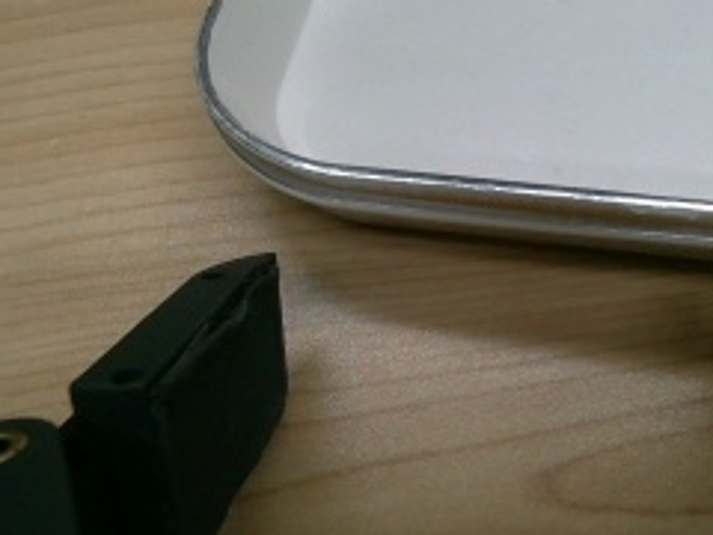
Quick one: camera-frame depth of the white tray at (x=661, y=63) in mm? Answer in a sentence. From the look of it, the white tray at (x=661, y=63) is 120mm from the camera.
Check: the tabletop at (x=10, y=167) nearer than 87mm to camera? no
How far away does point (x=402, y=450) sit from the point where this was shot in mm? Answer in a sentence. Point (x=402, y=450) lies at roughly 100mm from the camera.
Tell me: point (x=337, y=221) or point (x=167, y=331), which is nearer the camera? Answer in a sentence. Of point (x=337, y=221) and point (x=167, y=331), nearest the camera position is point (x=167, y=331).
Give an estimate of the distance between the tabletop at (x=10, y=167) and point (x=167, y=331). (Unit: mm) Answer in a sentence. Between the tabletop at (x=10, y=167) and point (x=167, y=331), the distance is 84mm.
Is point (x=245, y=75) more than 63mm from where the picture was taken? yes
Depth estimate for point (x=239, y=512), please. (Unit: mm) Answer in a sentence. The camera sees point (x=239, y=512) at a depth of 101mm.
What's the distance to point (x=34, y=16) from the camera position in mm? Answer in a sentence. Point (x=34, y=16) has a depth from the camera of 161mm.
